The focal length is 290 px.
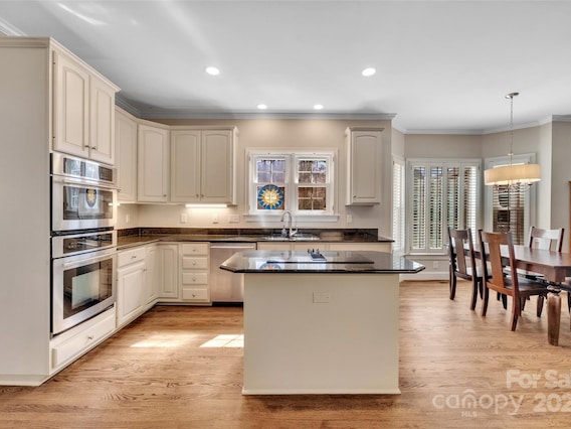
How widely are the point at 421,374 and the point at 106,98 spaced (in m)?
3.58

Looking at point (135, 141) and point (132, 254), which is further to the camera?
point (135, 141)

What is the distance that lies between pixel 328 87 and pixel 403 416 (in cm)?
325

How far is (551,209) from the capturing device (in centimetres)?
454

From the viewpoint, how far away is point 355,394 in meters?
1.93

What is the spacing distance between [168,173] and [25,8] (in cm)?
213

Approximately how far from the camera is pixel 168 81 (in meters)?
3.37

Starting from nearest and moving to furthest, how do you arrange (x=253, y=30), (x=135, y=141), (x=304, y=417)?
(x=304, y=417) → (x=253, y=30) → (x=135, y=141)

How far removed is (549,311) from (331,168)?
117 inches

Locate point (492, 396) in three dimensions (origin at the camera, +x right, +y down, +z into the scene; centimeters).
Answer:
(140, 123, 194)

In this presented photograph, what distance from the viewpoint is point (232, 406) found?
185 cm

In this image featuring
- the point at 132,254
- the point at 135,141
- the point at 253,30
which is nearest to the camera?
the point at 253,30

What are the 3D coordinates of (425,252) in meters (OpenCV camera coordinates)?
(2.55, 0.68, 5.20)

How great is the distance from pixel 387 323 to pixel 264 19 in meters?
2.46

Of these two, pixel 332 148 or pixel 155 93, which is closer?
pixel 155 93

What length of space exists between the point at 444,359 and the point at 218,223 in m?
3.27

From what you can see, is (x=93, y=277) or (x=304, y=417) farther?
(x=93, y=277)

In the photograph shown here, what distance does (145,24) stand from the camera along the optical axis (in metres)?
2.37

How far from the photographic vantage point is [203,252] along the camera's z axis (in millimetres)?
3762

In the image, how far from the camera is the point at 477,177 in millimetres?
5227

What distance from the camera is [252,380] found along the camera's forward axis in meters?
1.95

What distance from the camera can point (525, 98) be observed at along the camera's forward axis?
3783 millimetres

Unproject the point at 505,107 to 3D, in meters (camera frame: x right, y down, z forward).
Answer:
(3.15, -1.54, 4.10)
